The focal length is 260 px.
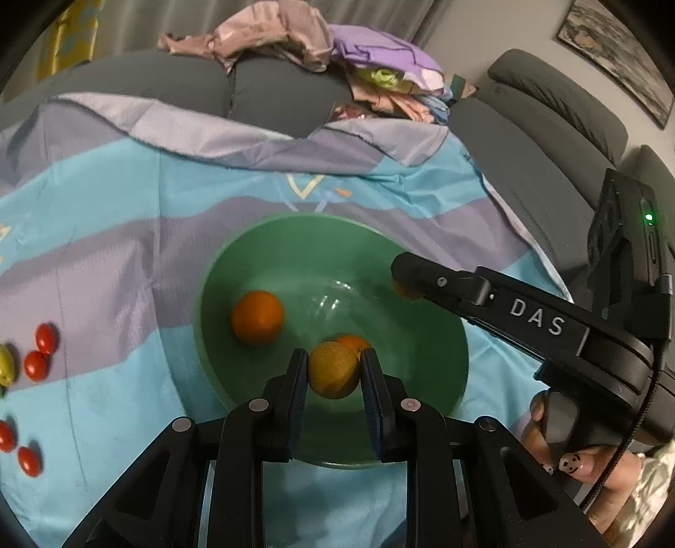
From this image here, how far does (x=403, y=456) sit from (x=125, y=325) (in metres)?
0.23

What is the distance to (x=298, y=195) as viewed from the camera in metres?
0.37

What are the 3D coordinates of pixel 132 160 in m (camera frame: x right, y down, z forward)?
(-0.342, -0.216, 0.295)

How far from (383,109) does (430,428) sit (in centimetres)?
67.2

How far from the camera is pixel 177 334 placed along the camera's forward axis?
167 mm

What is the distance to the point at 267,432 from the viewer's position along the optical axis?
0.07 m

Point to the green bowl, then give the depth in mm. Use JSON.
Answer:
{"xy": [295, 235], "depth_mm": 231}

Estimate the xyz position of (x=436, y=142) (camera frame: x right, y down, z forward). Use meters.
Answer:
(0.229, -0.334, 0.490)

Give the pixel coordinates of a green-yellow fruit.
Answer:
[6,371]

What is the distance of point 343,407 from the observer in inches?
8.18

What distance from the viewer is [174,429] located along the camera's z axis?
0.06 m

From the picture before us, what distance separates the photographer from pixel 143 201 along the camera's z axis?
0.26m

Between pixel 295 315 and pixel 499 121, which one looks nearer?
pixel 295 315

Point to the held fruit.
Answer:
(352, 341)

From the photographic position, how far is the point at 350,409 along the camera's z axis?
209mm

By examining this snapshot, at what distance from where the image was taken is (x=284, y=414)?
7.7cm

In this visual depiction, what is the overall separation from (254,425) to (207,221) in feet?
0.84

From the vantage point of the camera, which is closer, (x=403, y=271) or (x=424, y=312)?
(x=403, y=271)

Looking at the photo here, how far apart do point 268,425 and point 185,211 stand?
0.29 m

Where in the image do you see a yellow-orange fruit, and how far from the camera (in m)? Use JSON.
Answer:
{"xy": [333, 370], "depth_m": 0.114}

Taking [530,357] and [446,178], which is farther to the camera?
[446,178]
